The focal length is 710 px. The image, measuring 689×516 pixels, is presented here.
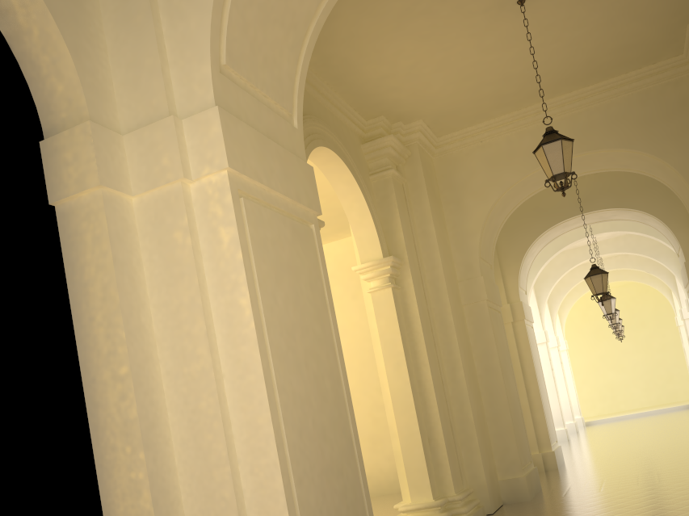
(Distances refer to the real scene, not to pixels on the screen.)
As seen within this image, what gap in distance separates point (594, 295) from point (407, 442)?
20.2 ft

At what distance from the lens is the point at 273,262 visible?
16.6 ft

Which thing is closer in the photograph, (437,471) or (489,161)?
(437,471)

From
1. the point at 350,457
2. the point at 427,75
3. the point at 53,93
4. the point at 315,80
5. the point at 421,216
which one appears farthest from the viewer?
the point at 421,216

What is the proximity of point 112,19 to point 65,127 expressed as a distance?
0.89m

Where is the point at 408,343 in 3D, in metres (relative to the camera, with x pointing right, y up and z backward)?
(1.01, -1.34, -11.08)

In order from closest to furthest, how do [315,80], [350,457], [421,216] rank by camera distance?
[350,457], [315,80], [421,216]

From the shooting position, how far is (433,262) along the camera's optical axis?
1198cm

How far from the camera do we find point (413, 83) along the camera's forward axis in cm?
1096

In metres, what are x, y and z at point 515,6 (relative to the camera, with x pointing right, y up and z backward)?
(2.15, 3.12, -9.49)

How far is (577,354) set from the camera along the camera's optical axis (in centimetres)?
3697

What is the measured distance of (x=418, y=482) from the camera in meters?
10.3

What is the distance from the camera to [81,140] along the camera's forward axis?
4719mm

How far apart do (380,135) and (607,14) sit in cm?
369

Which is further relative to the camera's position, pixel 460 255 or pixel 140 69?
pixel 460 255

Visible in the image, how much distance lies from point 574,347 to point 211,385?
1391 inches

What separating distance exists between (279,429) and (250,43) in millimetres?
2845

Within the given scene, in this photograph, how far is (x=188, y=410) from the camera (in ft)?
14.8

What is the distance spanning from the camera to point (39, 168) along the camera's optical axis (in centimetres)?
478

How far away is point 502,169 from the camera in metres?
12.8

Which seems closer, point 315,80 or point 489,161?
point 315,80

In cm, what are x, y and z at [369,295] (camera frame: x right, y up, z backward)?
(40, -62, -1149)

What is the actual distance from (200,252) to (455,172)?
29.5 feet
